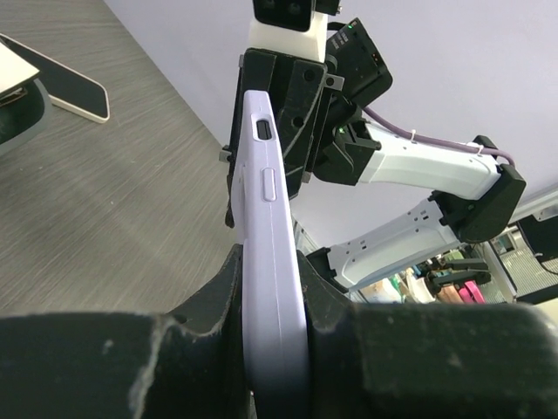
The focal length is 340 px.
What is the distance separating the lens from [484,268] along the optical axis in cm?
141.6

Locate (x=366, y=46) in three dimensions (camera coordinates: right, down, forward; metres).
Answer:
(0.075, -0.143, 0.296)

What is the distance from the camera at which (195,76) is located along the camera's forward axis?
0.770 meters

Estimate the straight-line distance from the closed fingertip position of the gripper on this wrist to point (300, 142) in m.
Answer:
0.125

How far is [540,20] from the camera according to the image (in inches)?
24.78

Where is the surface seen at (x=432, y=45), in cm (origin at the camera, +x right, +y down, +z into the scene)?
(30.5, -33.0, 67.6)

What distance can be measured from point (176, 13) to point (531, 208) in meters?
0.907

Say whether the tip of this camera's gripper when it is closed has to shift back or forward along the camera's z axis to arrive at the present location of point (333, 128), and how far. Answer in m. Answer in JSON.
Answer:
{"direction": "forward", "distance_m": 0.193}

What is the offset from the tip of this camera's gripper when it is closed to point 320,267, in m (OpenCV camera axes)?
(0.073, 0.078, 0.441)

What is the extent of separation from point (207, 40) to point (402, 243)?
1.901 feet

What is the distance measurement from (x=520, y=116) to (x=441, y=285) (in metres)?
0.981

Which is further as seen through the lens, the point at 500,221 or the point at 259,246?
the point at 500,221

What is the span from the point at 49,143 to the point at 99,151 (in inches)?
2.71

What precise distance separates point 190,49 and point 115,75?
0.210m

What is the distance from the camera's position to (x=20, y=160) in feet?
1.253

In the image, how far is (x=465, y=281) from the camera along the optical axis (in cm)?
148.0

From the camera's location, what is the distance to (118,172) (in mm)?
492

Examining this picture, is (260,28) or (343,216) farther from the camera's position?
(343,216)

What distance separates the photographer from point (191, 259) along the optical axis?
530 millimetres

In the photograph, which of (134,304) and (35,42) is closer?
(134,304)

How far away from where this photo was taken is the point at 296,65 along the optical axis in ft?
0.759

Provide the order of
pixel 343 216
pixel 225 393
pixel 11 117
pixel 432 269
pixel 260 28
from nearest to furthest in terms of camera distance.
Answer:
pixel 225 393 < pixel 260 28 < pixel 11 117 < pixel 343 216 < pixel 432 269

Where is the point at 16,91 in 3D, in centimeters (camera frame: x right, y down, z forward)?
(-27.0, -12.3, 34.7)

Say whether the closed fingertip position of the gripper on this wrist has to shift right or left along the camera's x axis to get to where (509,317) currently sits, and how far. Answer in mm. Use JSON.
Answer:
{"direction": "right", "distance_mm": 27}

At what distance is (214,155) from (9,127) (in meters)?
0.411

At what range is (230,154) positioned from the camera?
0.887ft

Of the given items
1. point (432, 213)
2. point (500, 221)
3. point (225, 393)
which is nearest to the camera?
point (225, 393)
